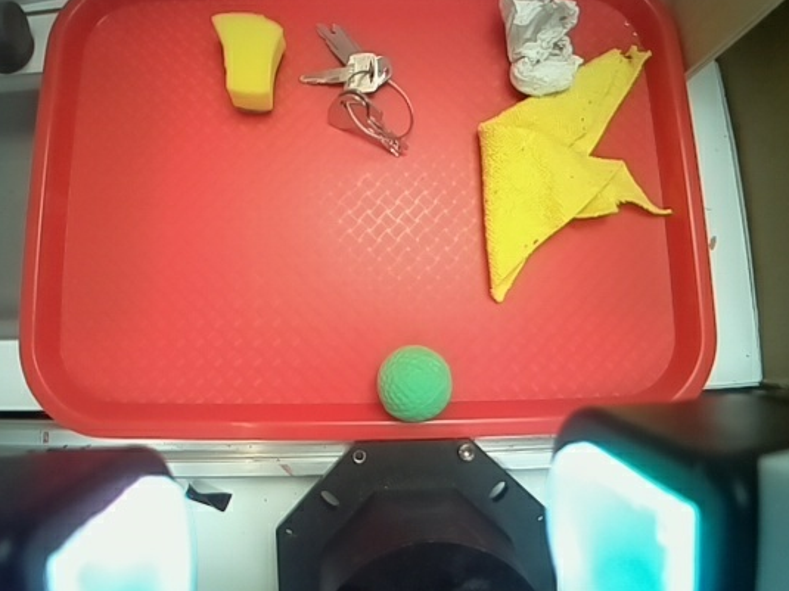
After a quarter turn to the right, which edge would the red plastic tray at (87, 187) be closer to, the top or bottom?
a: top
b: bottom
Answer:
a
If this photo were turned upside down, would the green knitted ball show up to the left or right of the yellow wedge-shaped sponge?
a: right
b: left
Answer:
b
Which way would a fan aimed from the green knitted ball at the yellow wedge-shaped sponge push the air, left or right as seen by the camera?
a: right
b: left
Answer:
b
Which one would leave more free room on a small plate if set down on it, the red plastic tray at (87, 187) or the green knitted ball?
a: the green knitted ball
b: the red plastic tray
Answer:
a
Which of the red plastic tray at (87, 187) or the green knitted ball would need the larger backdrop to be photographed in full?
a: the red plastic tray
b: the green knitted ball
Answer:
a
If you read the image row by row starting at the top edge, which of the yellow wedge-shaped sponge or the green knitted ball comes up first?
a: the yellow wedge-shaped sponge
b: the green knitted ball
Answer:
a
